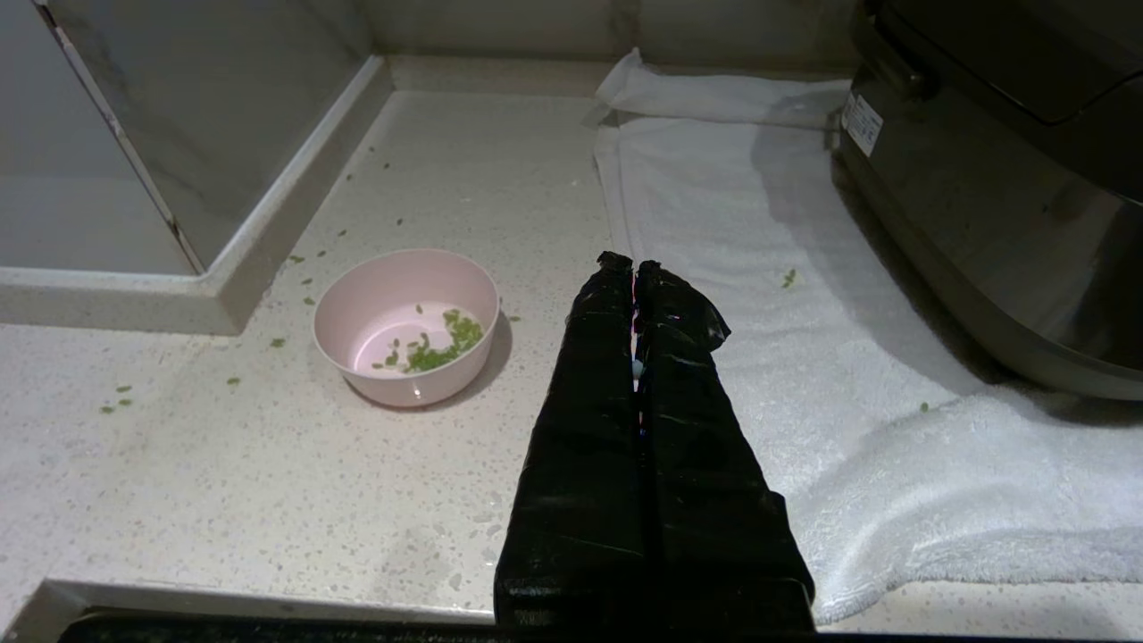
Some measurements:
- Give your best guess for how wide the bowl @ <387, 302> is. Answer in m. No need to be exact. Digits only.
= 0.12
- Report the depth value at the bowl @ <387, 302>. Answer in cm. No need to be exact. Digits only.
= 42
